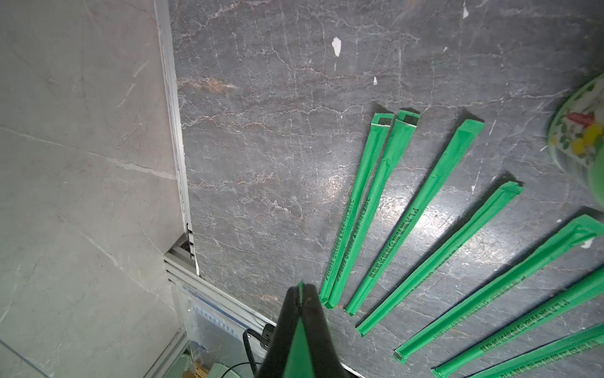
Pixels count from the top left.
Measured from the camera, the closer of point (123,173) and point (433,328) is point (433,328).
Between point (264,333) and point (263,20), the nearer to the camera turns out to be point (263,20).
Point (263,20) and point (537,67) are 7 inches apart.
Of the two, point (537,67) and point (170,146), the farther is point (170,146).
Along the camera's viewing axis, point (320,100) is 6 inches out.
